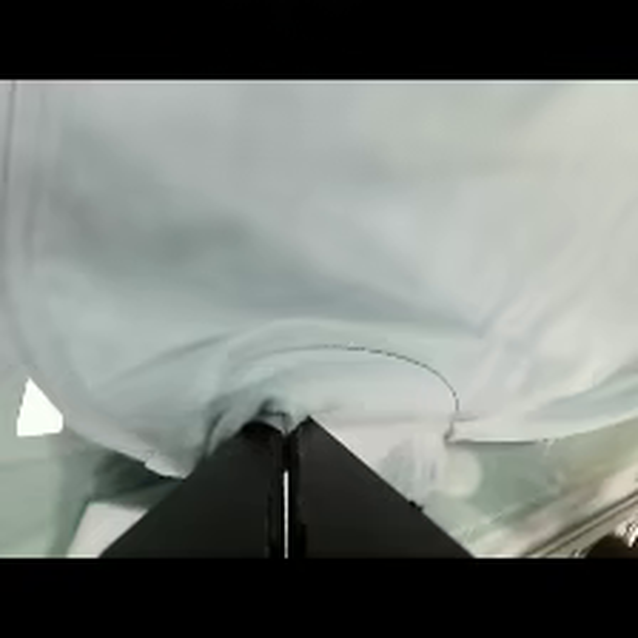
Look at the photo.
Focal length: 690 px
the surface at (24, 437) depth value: 7.4 in
